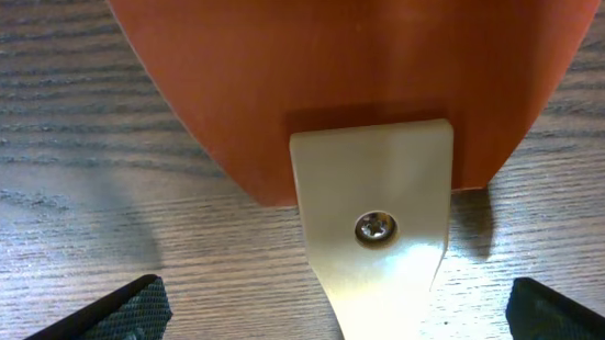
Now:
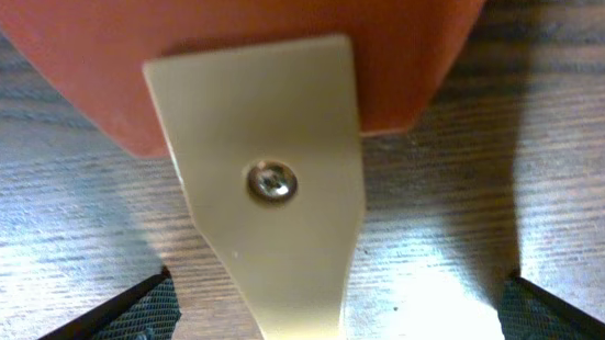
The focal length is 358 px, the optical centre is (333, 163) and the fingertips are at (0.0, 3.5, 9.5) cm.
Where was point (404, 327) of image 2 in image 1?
[450, 338]
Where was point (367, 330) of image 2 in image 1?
out of view
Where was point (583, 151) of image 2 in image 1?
out of view
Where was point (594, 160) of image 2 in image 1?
out of view
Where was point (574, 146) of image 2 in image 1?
[600, 192]
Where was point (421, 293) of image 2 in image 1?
[468, 309]
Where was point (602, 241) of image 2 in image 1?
out of view
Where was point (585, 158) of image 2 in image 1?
out of view
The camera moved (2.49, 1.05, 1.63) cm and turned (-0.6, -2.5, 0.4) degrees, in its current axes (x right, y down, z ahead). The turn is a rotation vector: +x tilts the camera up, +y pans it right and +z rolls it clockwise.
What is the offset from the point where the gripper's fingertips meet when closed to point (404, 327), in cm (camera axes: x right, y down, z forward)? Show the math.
In image 1: (450, 338)
Lens distortion: small
Without the rotation = (450, 338) rotated by (0.6, 2.5, -0.4) degrees = (468, 335)
Parallax in x = 468 - 404 = 64 px
Pixels from centre = 468 - 333 = 135 px
Depth = (focal length * move right - pixels from centre * move ahead) / parallax = (358 * 2.49 - 135 * 1.63) / 64 = (891.42 - 220.05) / 64 = 671.37 / 64 = 10.5 cm
Right of the camera = (x - centre x) * depth / focal length = (404 - 333) * 10.5 / 358 = 2.1 cm
Down from the camera = (y - centre y) * depth / focal length = (327 - 163) * 10.5 / 358 = 4.8 cm
Offset = (right, down, depth) - fingertips = (2.1, 4.8, 10.5) - (0.0, 3.5, 9.5) = (2.1, 1.3, 1.0) cm
Would closing now pinch that exact spot? maybe
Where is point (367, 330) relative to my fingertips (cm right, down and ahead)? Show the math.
In image 1: out of view, so can't triangulate
Estimated depth: about 10.2 cm
Right of the camera = (x - centre x) * depth / focal length = (367 - 333) * 10.2 / 358 = 1.0 cm
Down from the camera = (y - centre y) * depth / focal length = (330 - 163) * 10.2 / 358 = 4.8 cm
Offset = (right, down, depth) - fingertips = (1.0, 4.8, 10.2) - (0.0, 3.5, 9.5) = (1.0, 1.3, 0.7) cm
Would closing now pinch that exact spot? maybe
